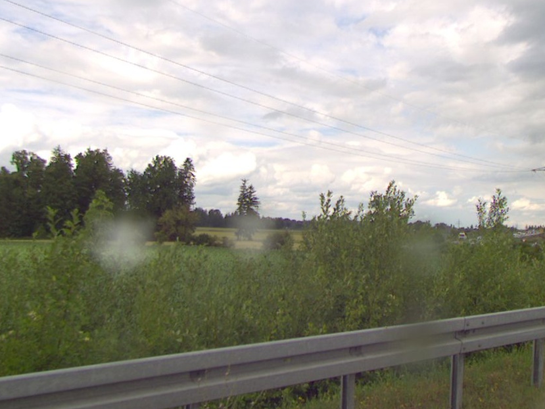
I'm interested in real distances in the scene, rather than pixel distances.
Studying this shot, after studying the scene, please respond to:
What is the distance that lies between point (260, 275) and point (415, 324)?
2.10 metres

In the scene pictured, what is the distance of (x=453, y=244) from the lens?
32.3 ft

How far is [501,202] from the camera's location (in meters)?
14.3

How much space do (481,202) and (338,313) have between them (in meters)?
7.34

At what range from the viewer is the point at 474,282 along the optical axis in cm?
943

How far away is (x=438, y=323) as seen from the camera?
29.5ft

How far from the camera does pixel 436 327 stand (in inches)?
342

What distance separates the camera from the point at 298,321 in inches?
295

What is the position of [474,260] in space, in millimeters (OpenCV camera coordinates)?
(2977, 786, 9514)

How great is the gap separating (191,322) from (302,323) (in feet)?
5.11

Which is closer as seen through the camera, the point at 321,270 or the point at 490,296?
the point at 321,270

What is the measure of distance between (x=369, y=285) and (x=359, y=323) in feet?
2.48

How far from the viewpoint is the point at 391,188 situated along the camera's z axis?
13.1 m

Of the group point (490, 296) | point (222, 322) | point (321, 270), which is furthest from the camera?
point (490, 296)

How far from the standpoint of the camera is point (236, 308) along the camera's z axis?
7.39 metres

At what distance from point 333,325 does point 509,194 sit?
8.64m

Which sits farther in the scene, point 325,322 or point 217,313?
point 325,322

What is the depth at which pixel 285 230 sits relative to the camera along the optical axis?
41.8 ft

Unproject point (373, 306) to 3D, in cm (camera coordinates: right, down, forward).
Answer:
(124, 119, 784)

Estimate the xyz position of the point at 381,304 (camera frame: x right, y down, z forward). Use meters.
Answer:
(1.33, 1.17, 7.84)

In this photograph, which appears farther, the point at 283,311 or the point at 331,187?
the point at 331,187

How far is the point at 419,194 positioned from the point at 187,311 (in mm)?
6376

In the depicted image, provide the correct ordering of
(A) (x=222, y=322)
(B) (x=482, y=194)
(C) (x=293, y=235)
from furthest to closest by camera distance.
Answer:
1. (B) (x=482, y=194)
2. (C) (x=293, y=235)
3. (A) (x=222, y=322)
